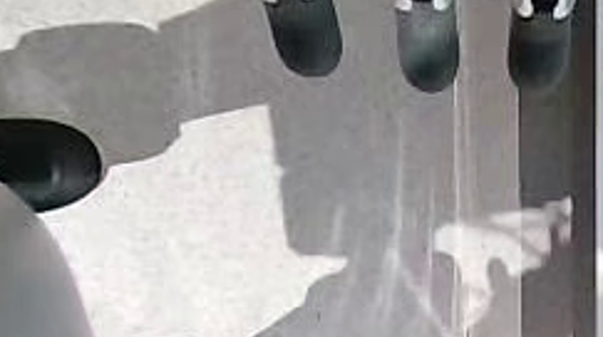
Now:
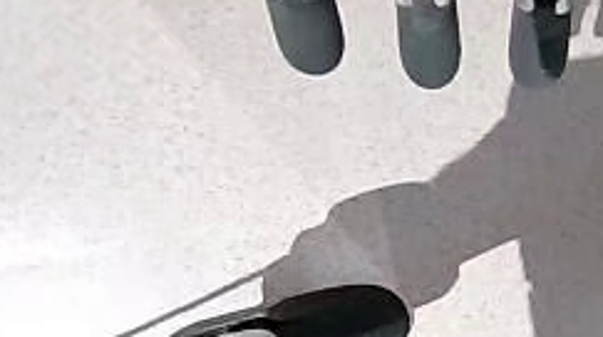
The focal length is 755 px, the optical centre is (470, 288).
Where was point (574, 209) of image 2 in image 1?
[303, 78]
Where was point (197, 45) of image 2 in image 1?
out of view
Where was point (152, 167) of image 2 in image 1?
out of view
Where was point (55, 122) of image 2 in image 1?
out of view
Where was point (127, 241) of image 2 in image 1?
out of view
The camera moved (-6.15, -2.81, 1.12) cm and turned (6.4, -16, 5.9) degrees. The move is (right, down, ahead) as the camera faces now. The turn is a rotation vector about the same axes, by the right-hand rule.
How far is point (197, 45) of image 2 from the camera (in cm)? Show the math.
In image 1: out of view, so can't triangulate
Depth ≈ 61.1 cm
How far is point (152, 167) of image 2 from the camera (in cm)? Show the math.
In image 1: out of view, so can't triangulate
Depth ≈ 60.1 cm
